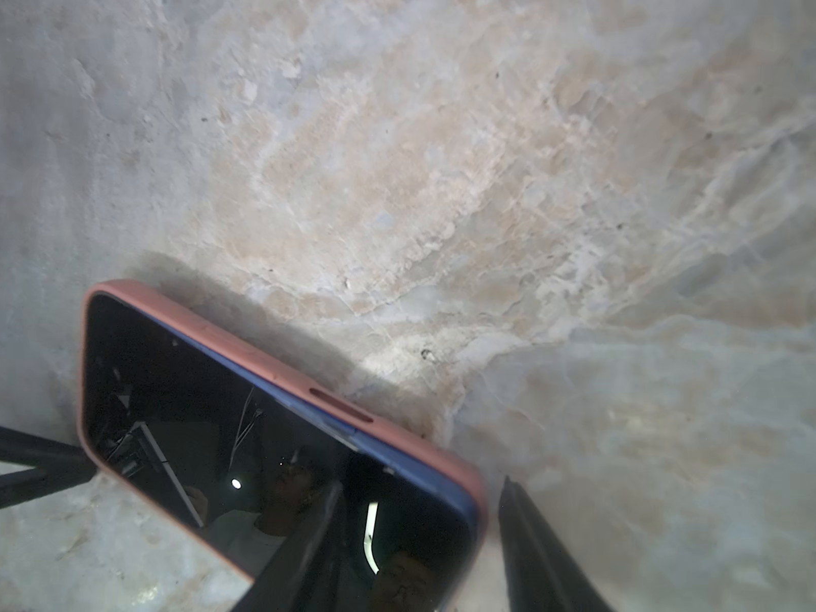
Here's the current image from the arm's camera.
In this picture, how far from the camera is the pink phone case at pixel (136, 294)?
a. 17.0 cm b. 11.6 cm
b. 11.6 cm
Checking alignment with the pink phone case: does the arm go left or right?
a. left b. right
a. left
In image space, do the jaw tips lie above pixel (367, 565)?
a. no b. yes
b. yes
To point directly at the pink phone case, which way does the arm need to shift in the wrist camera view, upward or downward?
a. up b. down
a. up
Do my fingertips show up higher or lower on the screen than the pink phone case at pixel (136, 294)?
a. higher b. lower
b. lower
